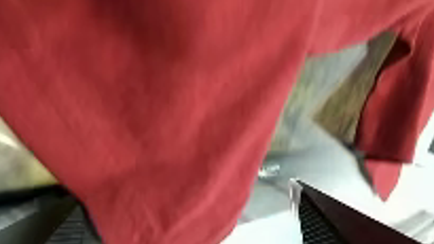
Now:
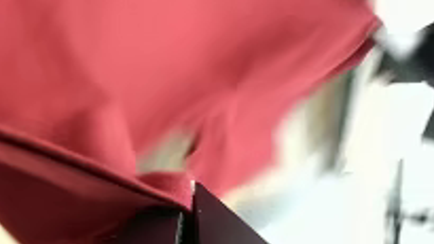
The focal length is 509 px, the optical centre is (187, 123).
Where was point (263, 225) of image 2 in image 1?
[420, 173]
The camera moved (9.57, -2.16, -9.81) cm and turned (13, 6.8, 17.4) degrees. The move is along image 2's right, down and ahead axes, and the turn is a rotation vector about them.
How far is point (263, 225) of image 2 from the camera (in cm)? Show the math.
Same point in image 1: (420, 173)
Lens distortion: small
Without the rotation = (420, 173) rotated by (-13, -6.8, -17.4) degrees = (379, 224)
Shift in x = 379 - 263 = 116 px
Pixels from centre = 379 - 187 = 192 px
Depth = (focal length * move right - pixels from centre * move ahead) / shift = (509 * 9.57 - 192 * (-9.81)) / 116 = (4871.13 - (-1883.52)) / 116 = 6754.65 / 116 = 58.2 cm
